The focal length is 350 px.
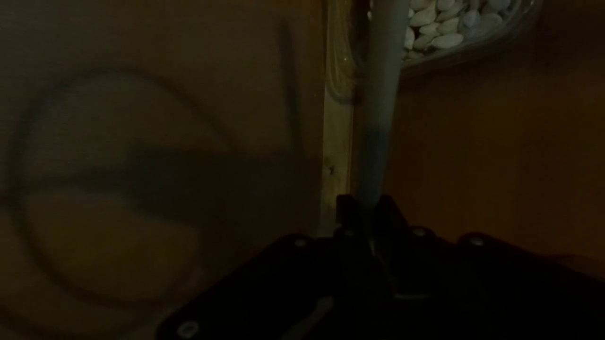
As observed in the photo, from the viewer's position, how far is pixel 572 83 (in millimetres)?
230

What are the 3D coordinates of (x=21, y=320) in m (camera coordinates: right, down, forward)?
(-0.146, 0.077, 0.179)

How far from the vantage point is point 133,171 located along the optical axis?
210mm

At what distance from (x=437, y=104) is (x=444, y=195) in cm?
7.8

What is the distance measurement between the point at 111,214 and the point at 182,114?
0.075m

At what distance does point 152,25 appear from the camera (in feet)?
0.675

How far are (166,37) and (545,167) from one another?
0.268 meters

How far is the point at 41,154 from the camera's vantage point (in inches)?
7.00

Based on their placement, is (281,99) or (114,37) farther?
(281,99)

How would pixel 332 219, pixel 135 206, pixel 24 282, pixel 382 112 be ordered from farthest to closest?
pixel 332 219 > pixel 135 206 > pixel 24 282 > pixel 382 112

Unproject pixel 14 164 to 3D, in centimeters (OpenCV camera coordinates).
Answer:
(-14.3, -0.4, 17.1)

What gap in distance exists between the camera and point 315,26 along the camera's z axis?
0.294 m

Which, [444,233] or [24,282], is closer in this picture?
[24,282]

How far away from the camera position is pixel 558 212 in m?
0.242

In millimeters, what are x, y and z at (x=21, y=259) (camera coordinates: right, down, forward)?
(-144, 45, 177)

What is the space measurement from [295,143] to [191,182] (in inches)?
3.87

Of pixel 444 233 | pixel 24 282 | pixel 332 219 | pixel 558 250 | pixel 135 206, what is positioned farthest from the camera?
pixel 332 219

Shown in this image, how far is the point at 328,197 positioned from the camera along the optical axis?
338mm

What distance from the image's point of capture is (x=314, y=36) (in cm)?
29.5

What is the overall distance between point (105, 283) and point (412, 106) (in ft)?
0.873

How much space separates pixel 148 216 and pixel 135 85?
3.17 inches

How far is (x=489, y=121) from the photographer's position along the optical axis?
26.6 cm

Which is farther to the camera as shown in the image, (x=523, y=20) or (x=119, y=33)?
(x=523, y=20)
